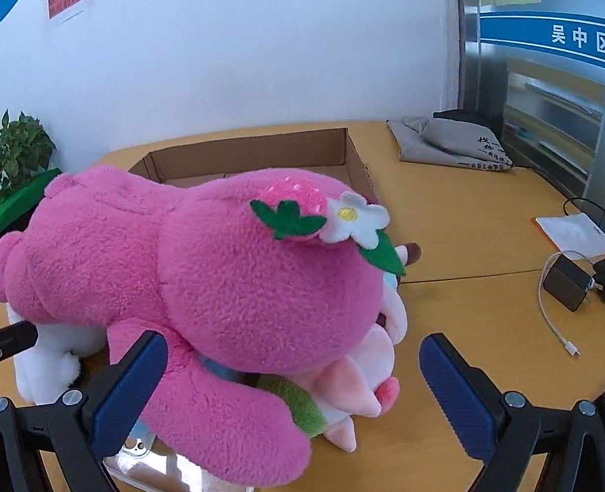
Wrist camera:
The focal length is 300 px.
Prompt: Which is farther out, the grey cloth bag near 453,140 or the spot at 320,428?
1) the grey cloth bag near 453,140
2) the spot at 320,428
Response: 1

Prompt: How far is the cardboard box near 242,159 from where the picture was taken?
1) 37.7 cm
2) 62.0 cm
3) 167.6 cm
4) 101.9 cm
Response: 2

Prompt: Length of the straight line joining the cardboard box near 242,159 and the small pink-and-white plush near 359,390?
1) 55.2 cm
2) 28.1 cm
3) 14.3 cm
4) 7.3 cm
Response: 1

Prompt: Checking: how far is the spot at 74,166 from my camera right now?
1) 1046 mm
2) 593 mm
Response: 1

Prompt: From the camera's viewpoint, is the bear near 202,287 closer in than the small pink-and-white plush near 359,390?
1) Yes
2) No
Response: 1

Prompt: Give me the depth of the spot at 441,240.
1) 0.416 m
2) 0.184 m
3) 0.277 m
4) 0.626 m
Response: 1

